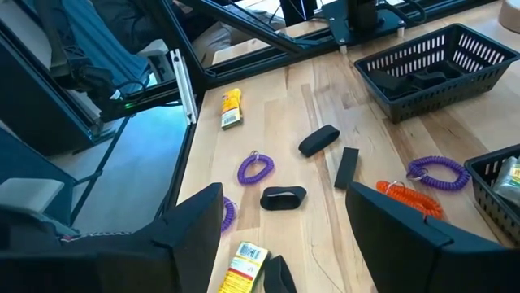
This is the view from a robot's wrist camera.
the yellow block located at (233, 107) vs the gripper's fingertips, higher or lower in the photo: higher
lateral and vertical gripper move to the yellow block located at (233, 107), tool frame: 6.9 cm left, 5.0 cm down
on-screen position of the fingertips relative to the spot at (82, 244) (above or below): above
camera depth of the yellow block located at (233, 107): 48.6 cm
